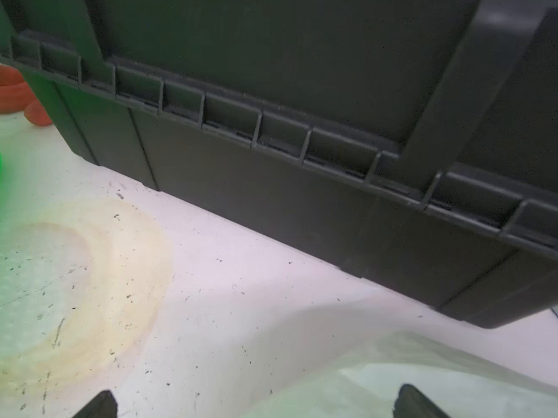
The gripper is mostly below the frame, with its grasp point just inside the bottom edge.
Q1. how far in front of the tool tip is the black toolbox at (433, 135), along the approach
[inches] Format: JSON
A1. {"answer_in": 2.5}

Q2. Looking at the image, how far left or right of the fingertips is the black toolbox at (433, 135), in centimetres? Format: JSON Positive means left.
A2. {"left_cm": -7.4}

